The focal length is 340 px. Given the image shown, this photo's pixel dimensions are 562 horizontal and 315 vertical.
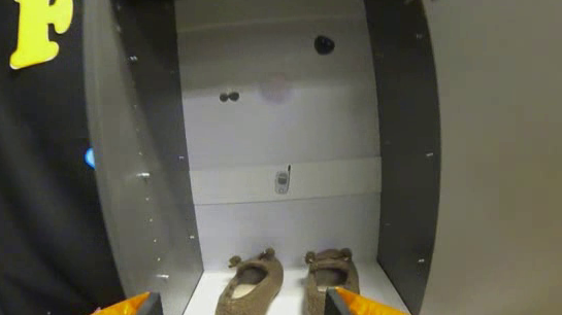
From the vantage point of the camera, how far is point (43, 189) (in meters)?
0.737

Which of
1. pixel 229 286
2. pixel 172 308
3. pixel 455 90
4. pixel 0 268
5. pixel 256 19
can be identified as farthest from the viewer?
pixel 0 268

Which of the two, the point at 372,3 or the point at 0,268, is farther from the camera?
the point at 0,268

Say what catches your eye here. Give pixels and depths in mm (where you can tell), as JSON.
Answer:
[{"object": "shoe cabinet", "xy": [136, 188], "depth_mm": 372}, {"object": "cabinet door", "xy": [556, 114]}]

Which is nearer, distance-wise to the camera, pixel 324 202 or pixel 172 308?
pixel 172 308

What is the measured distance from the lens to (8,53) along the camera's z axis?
26.69 inches

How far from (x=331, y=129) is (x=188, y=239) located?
332 mm

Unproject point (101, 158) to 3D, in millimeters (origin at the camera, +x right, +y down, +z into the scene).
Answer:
(-180, 0, 307)

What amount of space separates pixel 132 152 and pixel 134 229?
0.103 meters

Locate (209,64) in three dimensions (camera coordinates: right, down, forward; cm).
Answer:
(-12.5, -19.4, 57.8)

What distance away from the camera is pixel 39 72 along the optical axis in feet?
2.315

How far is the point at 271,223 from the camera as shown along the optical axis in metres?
0.622

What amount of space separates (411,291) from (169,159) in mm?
436

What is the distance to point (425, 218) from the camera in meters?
0.408

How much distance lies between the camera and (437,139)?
36.4 cm

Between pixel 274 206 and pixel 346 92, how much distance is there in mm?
271

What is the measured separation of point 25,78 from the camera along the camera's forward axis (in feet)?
2.294

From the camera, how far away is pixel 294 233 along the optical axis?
62.5 centimetres
